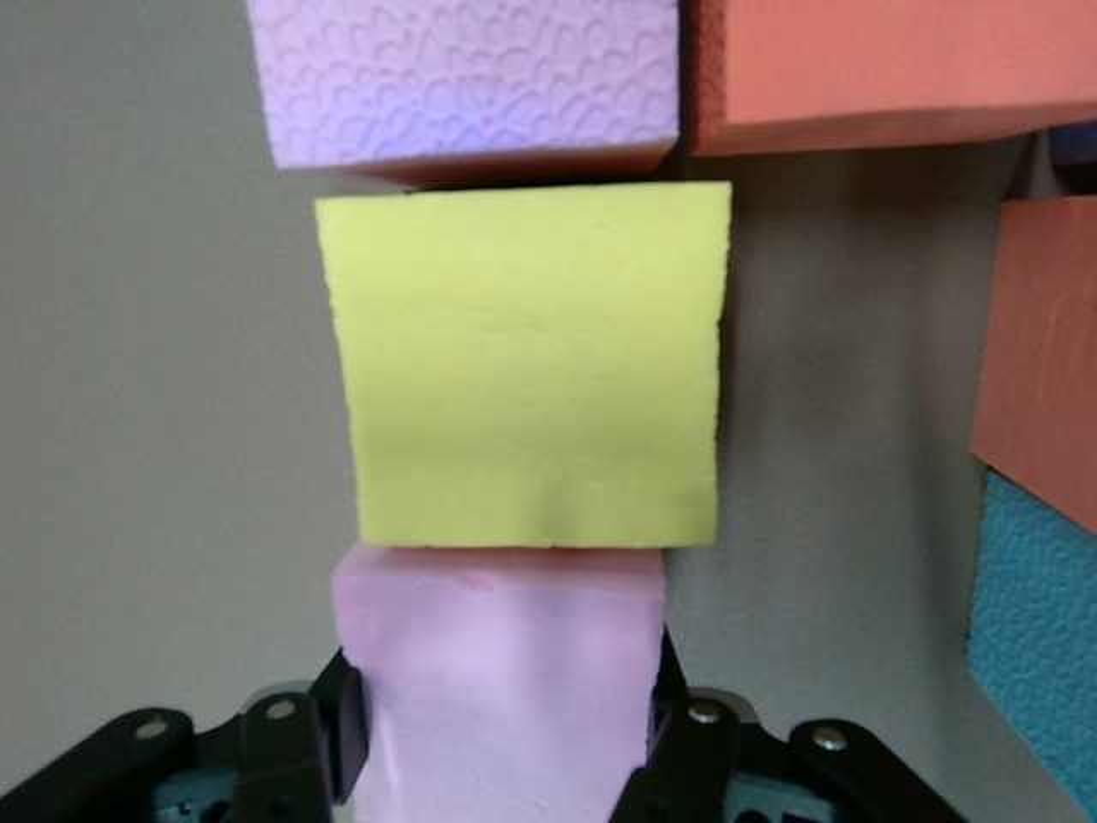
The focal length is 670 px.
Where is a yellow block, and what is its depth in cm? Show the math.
Position in the image: (527, 333)
Endpoints: (343, 365), (715, 365)
Apparent size = 715 - 343 = 372 px
Physical size: about 5.9 cm
Depth = focal length * physical size / apparent size = 670 * 5.9 / 372 = 10.6 cm
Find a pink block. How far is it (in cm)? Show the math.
Position in the image: (508, 660)
Endpoints: (371, 684), (652, 684)
Apparent size = 652 - 371 = 281 px
Physical size: about 5.3 cm
Depth = focal length * physical size / apparent size = 670 * 5.3 / 281 = 12.6 cm
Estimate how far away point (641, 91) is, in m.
0.090
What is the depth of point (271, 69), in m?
0.094
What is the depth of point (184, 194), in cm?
16.4
